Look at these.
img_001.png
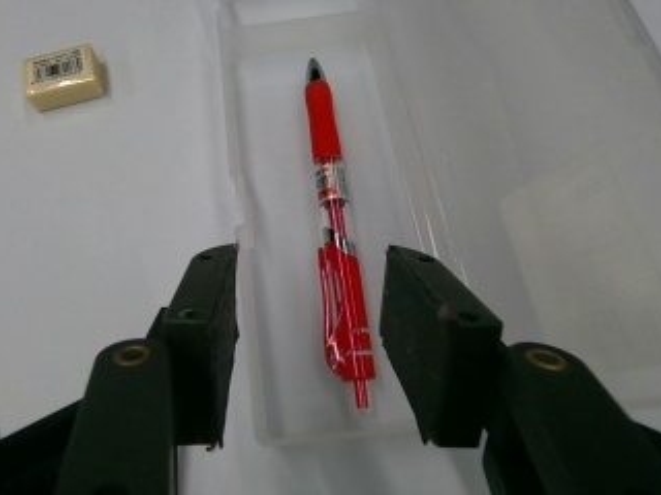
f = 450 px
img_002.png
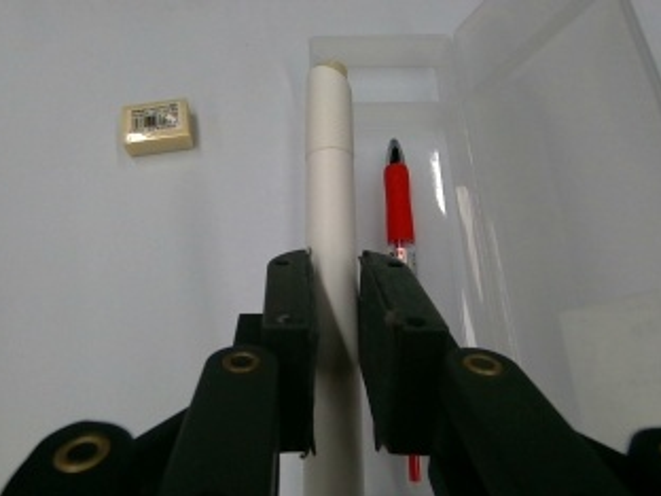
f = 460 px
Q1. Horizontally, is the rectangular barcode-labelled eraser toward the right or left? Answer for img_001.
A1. left

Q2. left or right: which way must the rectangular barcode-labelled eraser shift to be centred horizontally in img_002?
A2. right

